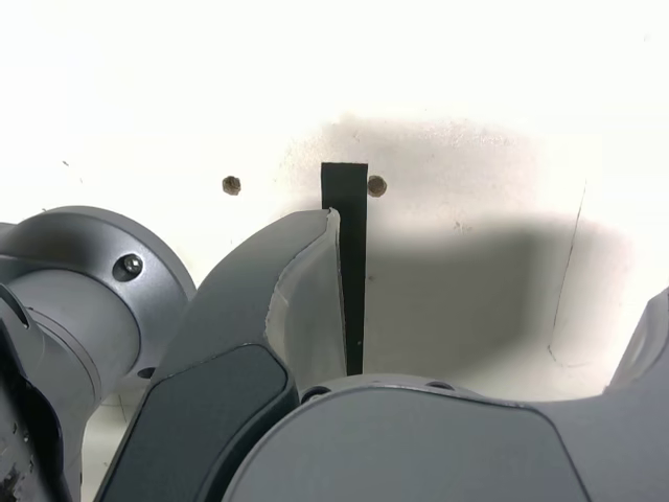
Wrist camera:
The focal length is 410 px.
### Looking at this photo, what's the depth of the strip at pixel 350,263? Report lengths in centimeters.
19.4cm

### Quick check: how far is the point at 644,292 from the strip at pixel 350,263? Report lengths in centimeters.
13.6cm

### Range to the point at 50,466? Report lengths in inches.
5.7in

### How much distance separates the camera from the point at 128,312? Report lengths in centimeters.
18.7cm

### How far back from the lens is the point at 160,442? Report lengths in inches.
2.4in

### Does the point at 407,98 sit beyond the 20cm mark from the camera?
No

